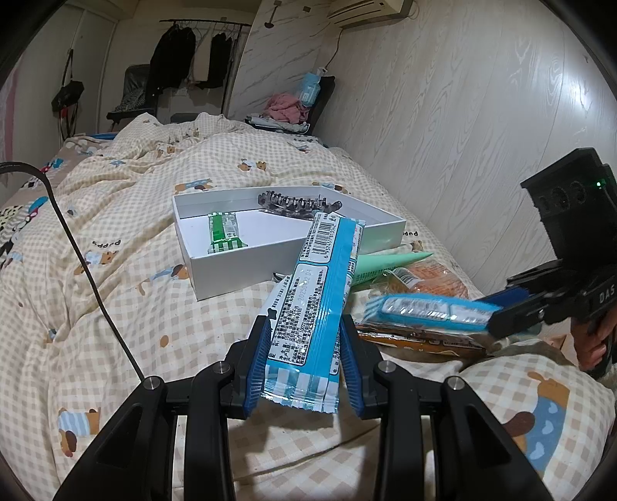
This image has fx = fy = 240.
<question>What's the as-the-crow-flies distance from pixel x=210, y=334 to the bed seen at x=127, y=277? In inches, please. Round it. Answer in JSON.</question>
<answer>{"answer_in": 7}</answer>
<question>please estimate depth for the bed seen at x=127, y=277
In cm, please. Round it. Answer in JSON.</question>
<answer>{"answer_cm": 23}</answer>
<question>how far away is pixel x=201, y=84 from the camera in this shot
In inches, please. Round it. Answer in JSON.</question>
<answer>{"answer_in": 63}</answer>
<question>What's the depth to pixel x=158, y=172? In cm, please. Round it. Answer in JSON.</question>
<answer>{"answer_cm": 44}</answer>
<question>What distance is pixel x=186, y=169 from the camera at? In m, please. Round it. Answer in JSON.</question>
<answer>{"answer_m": 0.42}</answer>
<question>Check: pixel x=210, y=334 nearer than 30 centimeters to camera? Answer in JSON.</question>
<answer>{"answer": true}</answer>
